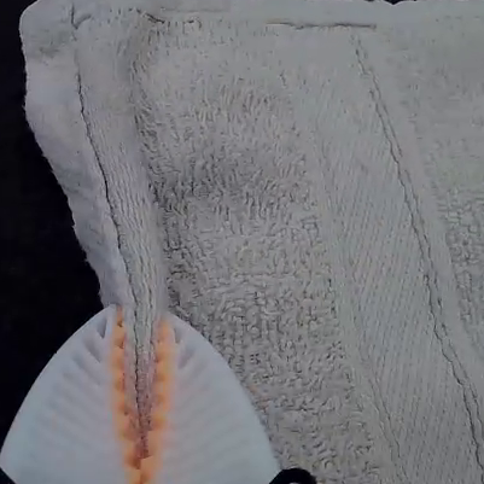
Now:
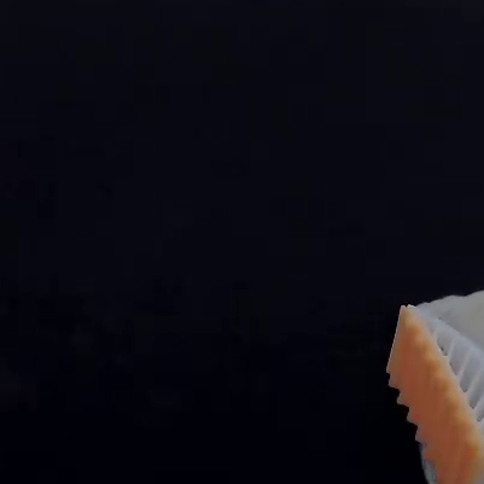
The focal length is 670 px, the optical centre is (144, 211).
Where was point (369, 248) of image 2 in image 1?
out of view
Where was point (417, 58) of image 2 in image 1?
out of view
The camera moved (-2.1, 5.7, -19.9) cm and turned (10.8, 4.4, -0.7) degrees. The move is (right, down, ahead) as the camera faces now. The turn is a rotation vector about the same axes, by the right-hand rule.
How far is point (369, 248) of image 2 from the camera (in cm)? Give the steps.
In image 1: out of view, so can't triangulate
Depth by eye ≈ 28.3 cm
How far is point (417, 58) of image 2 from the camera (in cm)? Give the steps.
In image 1: out of view, so can't triangulate
Depth by eye ≈ 37.8 cm
